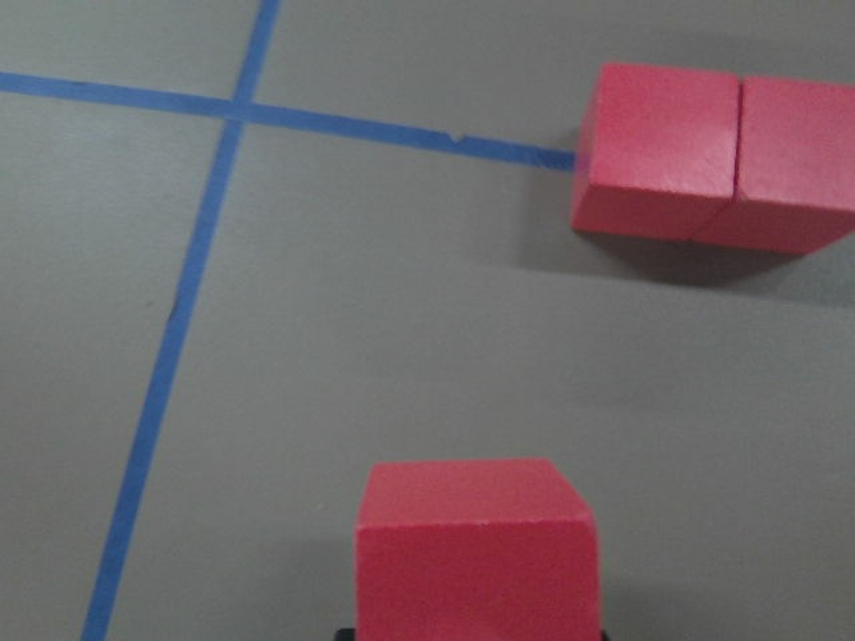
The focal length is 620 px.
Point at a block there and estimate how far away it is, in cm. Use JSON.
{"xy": [476, 550], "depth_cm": 12.7}
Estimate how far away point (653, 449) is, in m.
0.251
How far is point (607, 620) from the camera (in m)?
0.240
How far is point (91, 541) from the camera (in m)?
0.258
